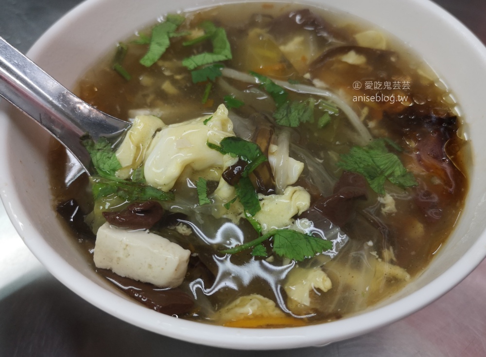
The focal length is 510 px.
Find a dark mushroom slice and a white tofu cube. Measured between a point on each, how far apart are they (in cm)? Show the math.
Dark mushroom slice: at (136, 215), depth ≈ 13.9 cm
White tofu cube: at (140, 256), depth ≈ 13.2 cm
Offset in the image plane ≈ 1.0 cm
Depth offset = 13.9 - 13.2 = 0.7 cm
Distance = √(offset in the image plane² + depth offset²) = √(1.0² + 0.7²) = 1.2 cm
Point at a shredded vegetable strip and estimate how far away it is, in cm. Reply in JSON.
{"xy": [310, 91], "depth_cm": 18.0}
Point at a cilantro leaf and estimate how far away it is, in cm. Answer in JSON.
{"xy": [286, 244], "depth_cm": 14.1}
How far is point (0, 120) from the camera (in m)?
0.138
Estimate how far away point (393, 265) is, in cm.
14.6
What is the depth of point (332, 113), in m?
0.175
